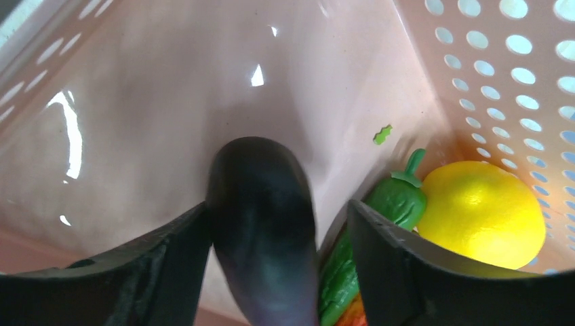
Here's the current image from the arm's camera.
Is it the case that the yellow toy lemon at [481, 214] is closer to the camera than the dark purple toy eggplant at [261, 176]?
No.
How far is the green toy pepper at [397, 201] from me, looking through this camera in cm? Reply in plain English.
The depth is 17.4 centimetres.
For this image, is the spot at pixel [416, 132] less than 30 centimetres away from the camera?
Yes.
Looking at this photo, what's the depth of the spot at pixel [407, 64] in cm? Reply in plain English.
The camera is 15.5 centimetres from the spot at pixel [407, 64].
